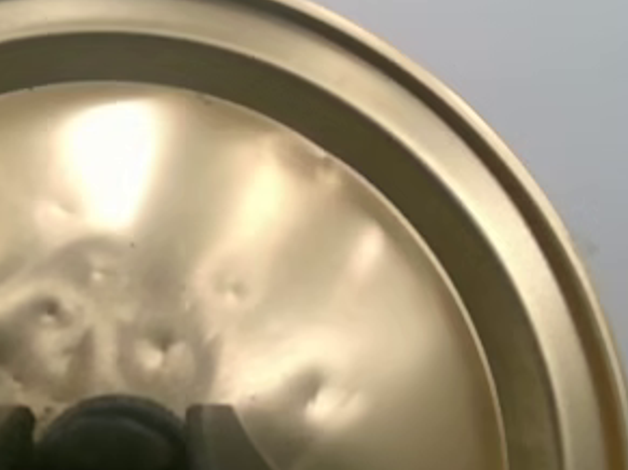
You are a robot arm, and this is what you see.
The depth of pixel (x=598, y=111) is 18.6 inches.
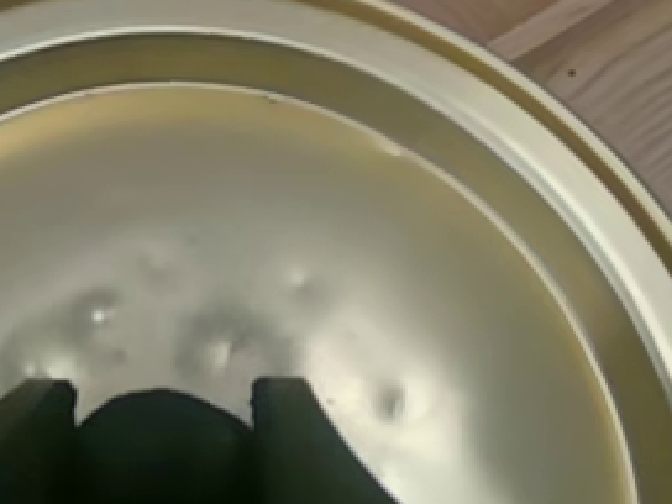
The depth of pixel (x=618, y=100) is 10.6 inches.
